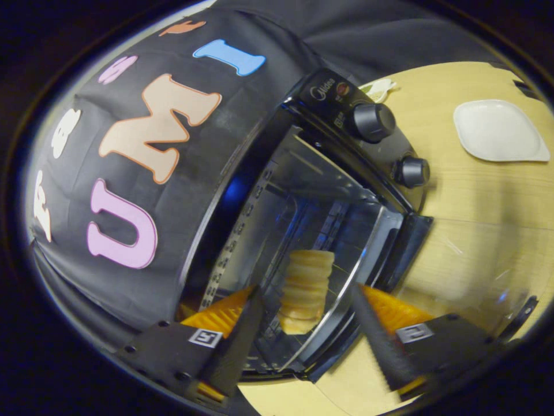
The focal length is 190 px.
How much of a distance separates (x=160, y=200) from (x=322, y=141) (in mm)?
561

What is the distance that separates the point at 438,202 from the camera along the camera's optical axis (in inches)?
6.28

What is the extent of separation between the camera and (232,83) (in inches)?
19.95

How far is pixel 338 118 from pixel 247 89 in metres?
0.607

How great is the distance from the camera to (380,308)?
0.284ft

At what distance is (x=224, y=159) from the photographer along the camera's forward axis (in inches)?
22.21

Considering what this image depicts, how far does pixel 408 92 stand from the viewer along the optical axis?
26.9 centimetres

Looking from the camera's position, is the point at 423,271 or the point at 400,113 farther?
the point at 400,113

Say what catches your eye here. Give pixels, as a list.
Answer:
- wooden worktop (482, 190)

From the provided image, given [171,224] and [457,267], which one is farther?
[171,224]

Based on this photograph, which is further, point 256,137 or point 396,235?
point 396,235

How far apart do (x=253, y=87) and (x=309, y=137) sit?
2.014 ft

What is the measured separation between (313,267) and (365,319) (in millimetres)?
65

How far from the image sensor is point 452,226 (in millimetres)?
133

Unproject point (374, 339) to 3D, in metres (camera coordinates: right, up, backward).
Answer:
(0.045, -0.075, -0.062)

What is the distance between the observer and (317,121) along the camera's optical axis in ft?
0.342

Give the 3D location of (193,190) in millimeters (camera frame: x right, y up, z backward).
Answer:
(-261, 62, -549)

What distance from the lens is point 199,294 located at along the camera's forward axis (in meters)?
0.097
